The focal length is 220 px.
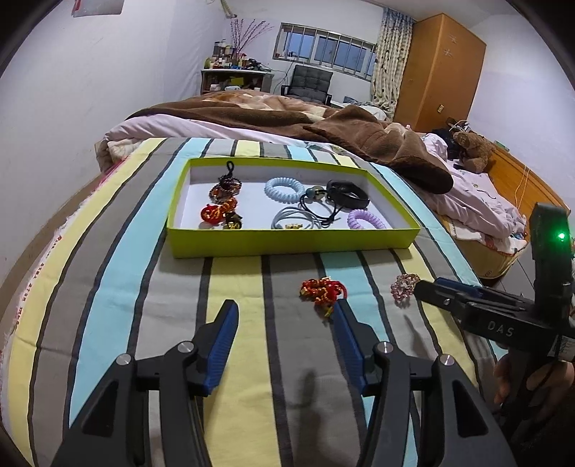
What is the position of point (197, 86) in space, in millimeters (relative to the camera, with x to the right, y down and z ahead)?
(-927, -1718, 1766)

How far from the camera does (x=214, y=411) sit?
0.103 m

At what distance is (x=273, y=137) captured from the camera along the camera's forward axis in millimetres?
563

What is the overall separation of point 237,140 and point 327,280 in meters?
0.357

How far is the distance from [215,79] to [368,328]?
2.798 metres

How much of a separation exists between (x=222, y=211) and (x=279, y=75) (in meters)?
2.707

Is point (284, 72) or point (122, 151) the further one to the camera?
point (284, 72)

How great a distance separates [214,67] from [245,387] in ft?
9.004

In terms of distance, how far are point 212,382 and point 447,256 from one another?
0.333m

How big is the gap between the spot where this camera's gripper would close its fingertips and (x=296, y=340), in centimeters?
4.0

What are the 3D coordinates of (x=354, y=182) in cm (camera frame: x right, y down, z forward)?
(11.5, -10.7, 34.0)

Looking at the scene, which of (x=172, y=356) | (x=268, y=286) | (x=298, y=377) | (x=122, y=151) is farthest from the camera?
(x=122, y=151)

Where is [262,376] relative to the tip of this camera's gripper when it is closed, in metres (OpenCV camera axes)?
(-0.014, 0.050, -0.003)

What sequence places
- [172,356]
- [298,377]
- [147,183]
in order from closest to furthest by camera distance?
[172,356], [298,377], [147,183]

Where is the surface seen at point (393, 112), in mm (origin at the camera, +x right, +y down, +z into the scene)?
(1252, -1540, 1952)

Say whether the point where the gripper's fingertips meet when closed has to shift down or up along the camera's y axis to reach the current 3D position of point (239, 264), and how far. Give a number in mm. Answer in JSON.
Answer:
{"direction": "up", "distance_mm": 20}

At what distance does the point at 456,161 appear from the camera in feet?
3.785

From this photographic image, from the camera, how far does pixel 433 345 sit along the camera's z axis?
0.521 ft

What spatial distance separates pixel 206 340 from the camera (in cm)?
8.1

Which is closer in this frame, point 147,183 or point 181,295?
point 181,295

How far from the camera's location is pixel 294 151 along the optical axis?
0.410m

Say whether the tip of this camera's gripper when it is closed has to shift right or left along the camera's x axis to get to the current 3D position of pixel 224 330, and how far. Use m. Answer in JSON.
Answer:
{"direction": "left", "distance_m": 0.027}

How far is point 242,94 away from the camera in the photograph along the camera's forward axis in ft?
3.929

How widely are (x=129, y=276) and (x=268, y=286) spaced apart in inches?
4.87

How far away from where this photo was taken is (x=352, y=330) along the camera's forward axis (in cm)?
8.8

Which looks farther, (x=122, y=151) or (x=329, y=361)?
(x=122, y=151)

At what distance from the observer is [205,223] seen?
21.8cm
